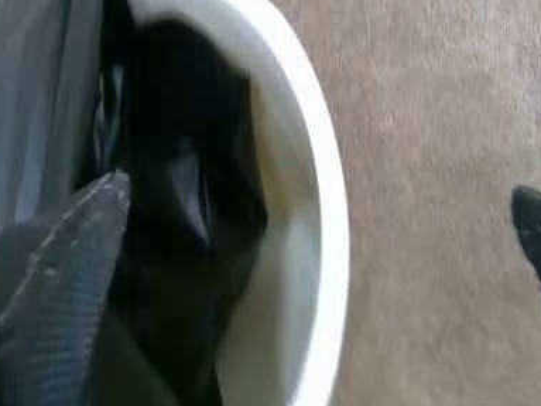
Pick the farther one: the point at x=28, y=60 or the point at x=480, y=96. -> The point at x=480, y=96
How far back from the lens is the point at x=52, y=116 (cm)? -> About 20.8 centimeters
Tell me the distance from the viewpoint to the point at x=438, y=269. Measure in cm. -> About 43.1 centimeters
Tell me the distance between the camera and the point at x=243, y=354. Measure in cm. -> About 44.9 centimeters
Depth to the point at x=432, y=304, please. Measure in cm. -> About 42.5 centimeters
For this image, is the point at x=500, y=109 less than 76 centimeters away from the camera? -> Yes
